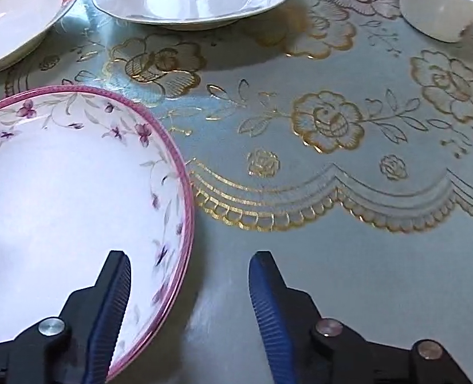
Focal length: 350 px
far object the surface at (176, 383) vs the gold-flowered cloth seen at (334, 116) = gold-flowered cloth seen at (334, 116)
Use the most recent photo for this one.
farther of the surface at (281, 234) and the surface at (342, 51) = surface at (342, 51)
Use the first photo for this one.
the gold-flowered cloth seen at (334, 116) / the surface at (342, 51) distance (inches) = 3
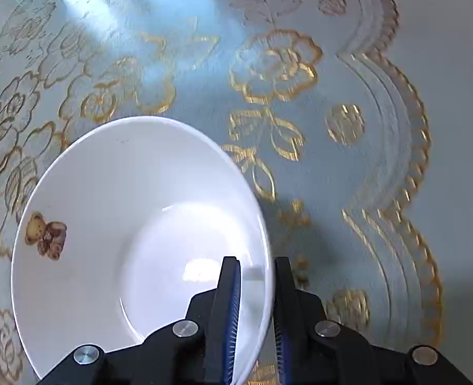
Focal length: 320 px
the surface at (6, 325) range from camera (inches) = 7
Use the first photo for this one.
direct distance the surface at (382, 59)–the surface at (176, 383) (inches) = 11
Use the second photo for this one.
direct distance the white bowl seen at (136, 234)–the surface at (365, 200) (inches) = 4
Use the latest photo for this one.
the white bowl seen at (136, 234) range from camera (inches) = 6
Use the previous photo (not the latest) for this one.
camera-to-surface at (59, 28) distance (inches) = 12
